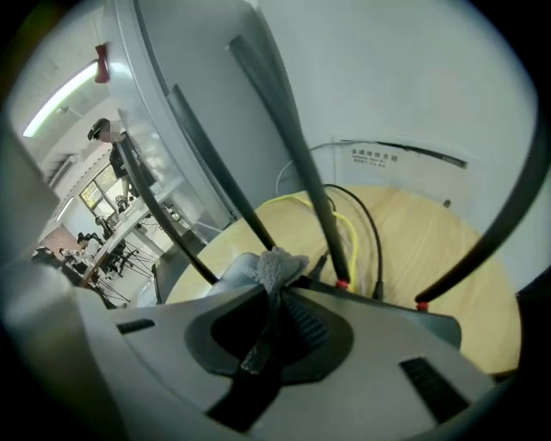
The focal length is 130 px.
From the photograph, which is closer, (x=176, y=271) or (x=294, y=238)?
(x=294, y=238)

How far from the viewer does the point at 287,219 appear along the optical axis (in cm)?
25.8

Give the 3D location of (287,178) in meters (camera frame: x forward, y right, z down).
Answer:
(0.573, 0.057, -0.190)

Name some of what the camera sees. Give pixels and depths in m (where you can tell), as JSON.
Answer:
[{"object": "router", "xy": [413, 317]}, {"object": "grey cloth", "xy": [274, 267], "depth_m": 0.099}, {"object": "antennas", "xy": [300, 163], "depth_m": 0.064}]

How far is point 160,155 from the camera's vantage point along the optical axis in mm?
248

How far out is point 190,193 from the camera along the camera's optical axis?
30.1 centimetres

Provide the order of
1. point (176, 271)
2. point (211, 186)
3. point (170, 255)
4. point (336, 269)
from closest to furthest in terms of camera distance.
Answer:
1. point (336, 269)
2. point (211, 186)
3. point (176, 271)
4. point (170, 255)

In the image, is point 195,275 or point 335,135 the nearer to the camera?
point 195,275

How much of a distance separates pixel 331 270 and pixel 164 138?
1.212 feet

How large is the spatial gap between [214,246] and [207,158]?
0.714 ft

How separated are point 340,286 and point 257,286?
75 millimetres

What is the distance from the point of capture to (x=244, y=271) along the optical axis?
5.71 inches

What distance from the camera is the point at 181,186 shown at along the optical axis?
1.041 ft

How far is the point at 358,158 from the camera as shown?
0.27 m

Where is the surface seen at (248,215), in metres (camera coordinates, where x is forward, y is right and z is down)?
(0.123, -0.026, -0.005)

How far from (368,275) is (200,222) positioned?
0.52 metres

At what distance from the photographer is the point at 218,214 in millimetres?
330

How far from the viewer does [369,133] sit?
22.2 cm
